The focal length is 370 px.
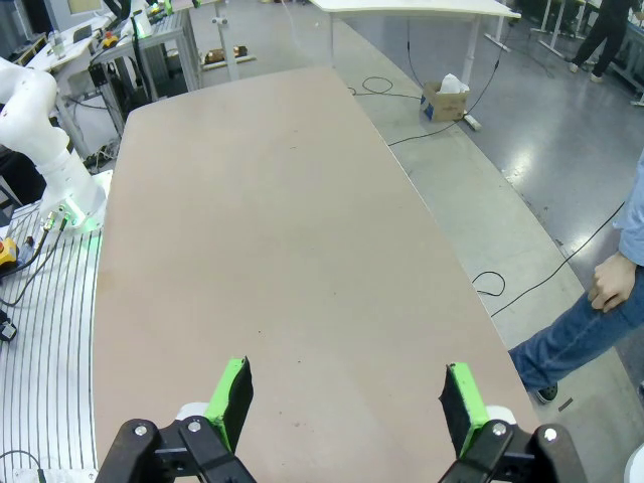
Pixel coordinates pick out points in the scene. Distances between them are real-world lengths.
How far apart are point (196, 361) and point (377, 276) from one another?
0.286 metres

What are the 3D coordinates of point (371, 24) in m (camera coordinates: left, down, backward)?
(-0.537, -2.175, -3.024)

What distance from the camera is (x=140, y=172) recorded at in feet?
2.563

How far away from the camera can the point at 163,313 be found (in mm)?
547

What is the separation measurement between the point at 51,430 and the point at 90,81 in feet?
7.128

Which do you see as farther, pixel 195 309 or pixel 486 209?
pixel 486 209

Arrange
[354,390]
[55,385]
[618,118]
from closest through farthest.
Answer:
1. [354,390]
2. [55,385]
3. [618,118]

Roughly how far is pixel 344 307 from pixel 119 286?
407mm

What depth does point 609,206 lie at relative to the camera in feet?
4.889

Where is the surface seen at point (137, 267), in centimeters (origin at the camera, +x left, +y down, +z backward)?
(32.5, 2.8, -61.5)

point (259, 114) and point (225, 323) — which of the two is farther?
point (259, 114)

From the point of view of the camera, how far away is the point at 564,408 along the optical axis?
1.041m

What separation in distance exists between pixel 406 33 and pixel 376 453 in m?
3.337

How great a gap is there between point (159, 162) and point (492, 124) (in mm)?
1933

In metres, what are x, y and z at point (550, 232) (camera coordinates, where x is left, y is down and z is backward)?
(-1.106, -0.089, -1.481)

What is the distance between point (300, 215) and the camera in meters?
0.606

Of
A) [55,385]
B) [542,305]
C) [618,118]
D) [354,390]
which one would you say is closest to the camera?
[354,390]

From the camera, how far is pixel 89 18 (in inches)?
84.61

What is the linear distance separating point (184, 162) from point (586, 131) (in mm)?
2375

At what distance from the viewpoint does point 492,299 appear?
1.327 metres

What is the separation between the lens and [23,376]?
0.668 metres

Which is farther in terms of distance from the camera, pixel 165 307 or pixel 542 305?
pixel 542 305

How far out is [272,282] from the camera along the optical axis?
1.779 ft
